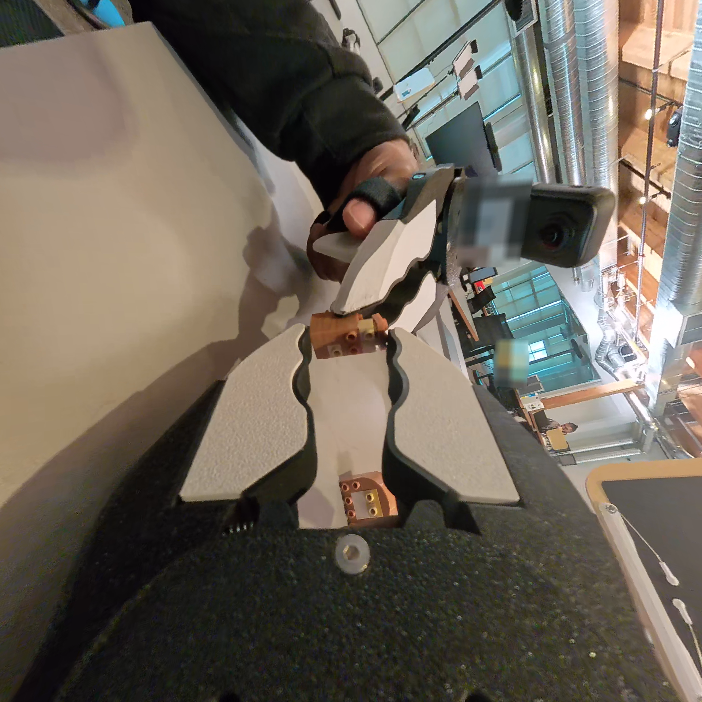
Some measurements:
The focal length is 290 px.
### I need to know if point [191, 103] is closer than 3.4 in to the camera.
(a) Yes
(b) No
b

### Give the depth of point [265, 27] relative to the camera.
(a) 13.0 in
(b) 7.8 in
b

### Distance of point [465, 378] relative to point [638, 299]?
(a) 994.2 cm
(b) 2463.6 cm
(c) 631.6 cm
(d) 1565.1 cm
c

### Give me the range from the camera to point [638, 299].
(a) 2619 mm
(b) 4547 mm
b

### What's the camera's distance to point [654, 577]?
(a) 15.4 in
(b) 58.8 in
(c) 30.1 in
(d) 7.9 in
a

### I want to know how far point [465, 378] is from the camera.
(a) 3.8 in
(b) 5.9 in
a

